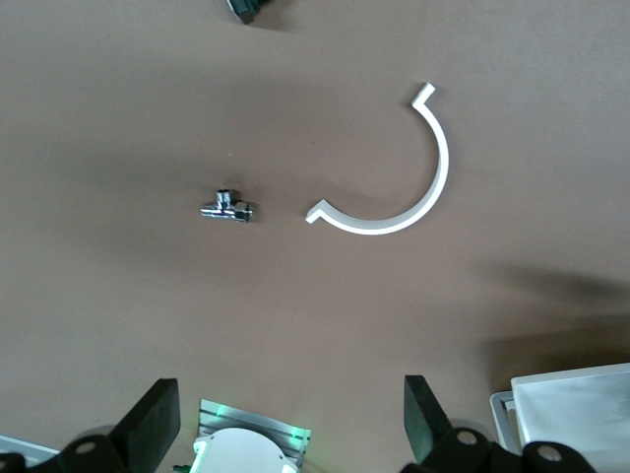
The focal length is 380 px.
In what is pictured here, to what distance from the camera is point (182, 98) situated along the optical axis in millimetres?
425

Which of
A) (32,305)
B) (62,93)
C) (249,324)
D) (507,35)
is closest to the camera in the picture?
(507,35)

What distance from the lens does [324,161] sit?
16.95 inches

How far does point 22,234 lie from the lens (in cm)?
55.0

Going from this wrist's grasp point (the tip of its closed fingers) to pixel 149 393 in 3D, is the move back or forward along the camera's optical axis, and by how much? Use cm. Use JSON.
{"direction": "back", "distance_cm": 2.9}

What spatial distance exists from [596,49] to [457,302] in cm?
29.6

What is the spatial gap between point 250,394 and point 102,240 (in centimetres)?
32.7

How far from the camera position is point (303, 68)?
1.284 ft

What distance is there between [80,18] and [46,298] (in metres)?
0.420

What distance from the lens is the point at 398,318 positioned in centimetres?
50.8

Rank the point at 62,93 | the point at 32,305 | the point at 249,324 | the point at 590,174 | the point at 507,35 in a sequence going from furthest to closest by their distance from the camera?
the point at 32,305, the point at 249,324, the point at 62,93, the point at 590,174, the point at 507,35

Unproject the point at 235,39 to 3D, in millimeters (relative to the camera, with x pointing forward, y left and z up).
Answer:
(390, 85, 207)

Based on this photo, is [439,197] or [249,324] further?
[249,324]

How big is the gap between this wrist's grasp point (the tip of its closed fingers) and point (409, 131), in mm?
315

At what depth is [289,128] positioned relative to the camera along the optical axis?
42.1cm

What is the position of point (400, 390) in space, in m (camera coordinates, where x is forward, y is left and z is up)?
(0.563, -0.122, -0.222)

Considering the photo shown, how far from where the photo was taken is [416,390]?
0.444 ft

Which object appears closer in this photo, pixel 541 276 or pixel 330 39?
pixel 330 39

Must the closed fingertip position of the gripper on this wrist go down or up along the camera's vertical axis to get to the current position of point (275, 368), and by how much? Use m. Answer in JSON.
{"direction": "down", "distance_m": 0.133}

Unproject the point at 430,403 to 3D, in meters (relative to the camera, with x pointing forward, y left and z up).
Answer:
(0.125, -0.037, -0.054)

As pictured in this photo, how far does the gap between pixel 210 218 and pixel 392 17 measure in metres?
0.306

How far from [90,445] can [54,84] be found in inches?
18.97

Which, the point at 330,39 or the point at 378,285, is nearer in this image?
the point at 330,39

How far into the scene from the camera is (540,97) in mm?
368

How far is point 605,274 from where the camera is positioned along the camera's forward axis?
43.4 centimetres

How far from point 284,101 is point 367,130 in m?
0.094

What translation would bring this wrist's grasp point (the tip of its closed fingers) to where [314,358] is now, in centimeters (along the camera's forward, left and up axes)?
(39.8, -0.5, -11.1)
